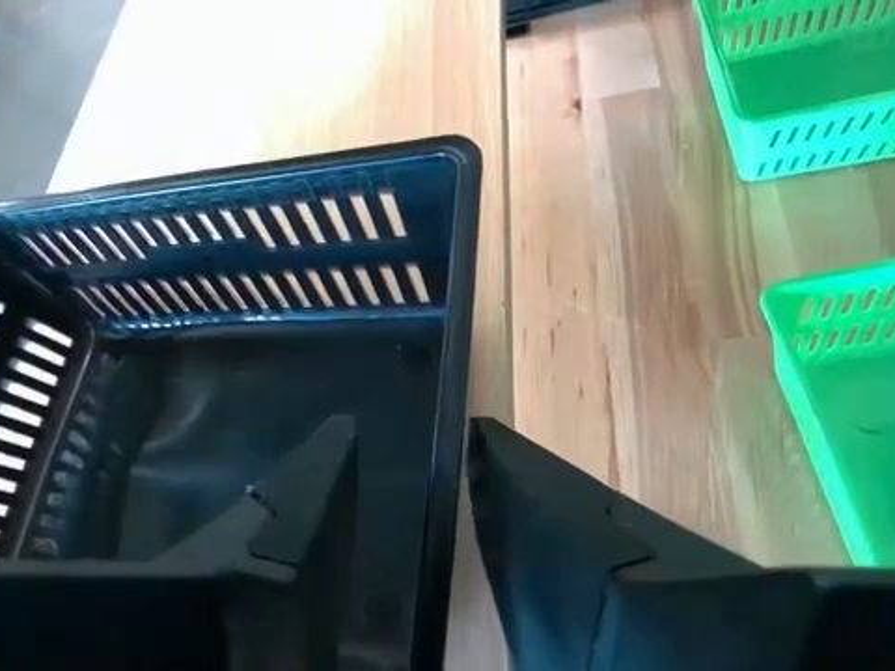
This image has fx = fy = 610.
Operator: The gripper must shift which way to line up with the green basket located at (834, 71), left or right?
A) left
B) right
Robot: B
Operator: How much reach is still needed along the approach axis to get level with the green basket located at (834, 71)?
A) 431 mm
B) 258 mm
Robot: B
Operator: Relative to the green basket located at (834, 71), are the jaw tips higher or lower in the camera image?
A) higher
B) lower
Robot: B
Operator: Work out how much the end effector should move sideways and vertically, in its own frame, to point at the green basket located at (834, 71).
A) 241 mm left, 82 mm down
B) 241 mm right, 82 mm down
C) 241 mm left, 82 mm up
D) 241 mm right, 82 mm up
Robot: D
